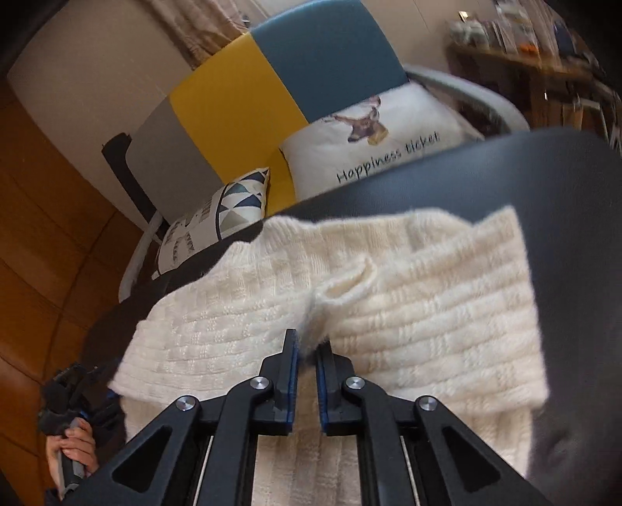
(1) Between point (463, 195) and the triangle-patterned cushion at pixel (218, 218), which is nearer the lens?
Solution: point (463, 195)
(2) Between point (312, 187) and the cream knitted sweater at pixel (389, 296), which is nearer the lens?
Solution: the cream knitted sweater at pixel (389, 296)
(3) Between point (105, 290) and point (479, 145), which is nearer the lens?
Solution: point (479, 145)
